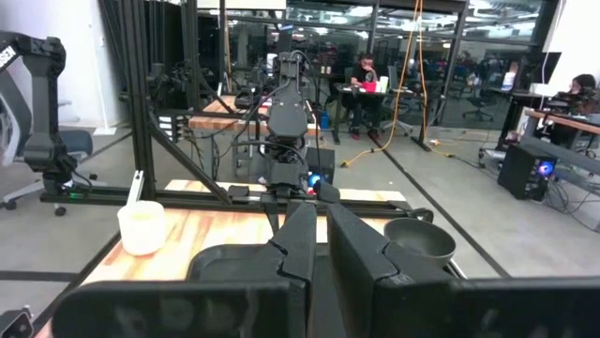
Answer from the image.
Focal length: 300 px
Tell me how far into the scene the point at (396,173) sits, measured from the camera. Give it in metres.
Maybe 3.10 metres.
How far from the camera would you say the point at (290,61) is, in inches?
About 26 inches from the camera.
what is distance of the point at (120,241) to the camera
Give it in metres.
That's 0.67 metres.
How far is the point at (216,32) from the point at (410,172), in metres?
Roughly 2.67 metres.
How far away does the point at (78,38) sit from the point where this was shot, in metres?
The depth is 3.22 metres.
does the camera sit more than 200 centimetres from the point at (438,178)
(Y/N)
Y
